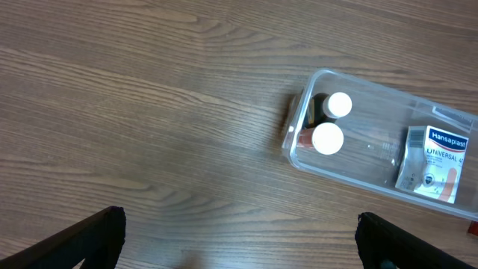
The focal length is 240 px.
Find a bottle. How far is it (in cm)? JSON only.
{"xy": [329, 107], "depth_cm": 28.8}
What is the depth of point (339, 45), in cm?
41.5
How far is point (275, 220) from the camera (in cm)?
39.8
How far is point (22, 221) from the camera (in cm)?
37.2
